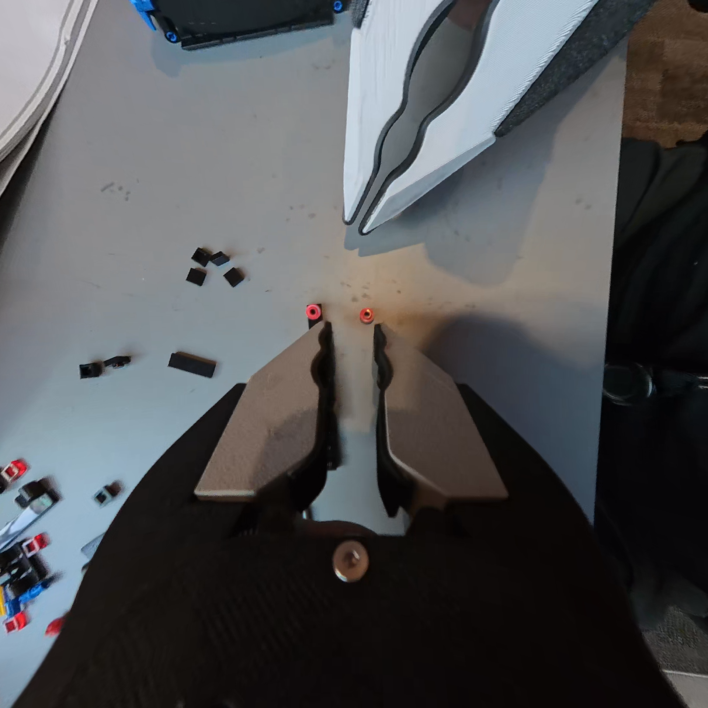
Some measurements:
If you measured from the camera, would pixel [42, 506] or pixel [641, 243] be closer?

pixel [42, 506]

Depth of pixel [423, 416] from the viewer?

83 millimetres

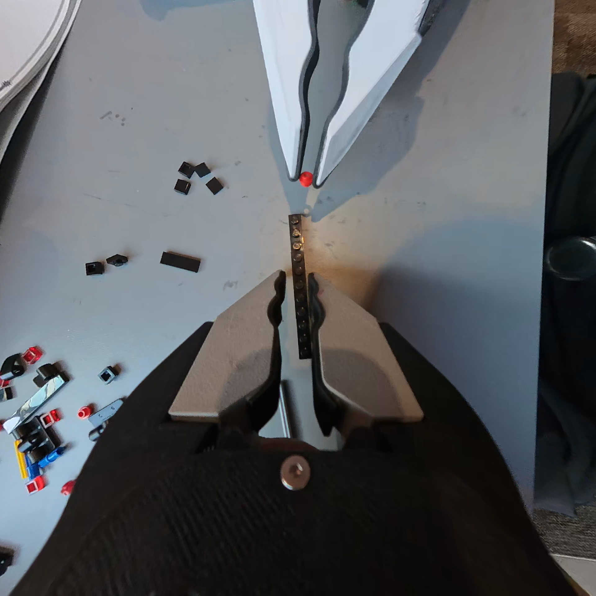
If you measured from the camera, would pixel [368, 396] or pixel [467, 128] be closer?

pixel [368, 396]

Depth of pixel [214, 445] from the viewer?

62 millimetres

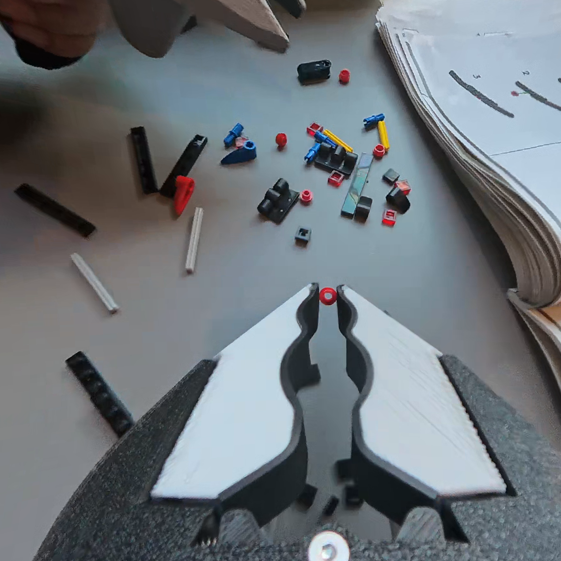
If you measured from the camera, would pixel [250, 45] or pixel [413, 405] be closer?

pixel [413, 405]

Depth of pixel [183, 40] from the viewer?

285 millimetres

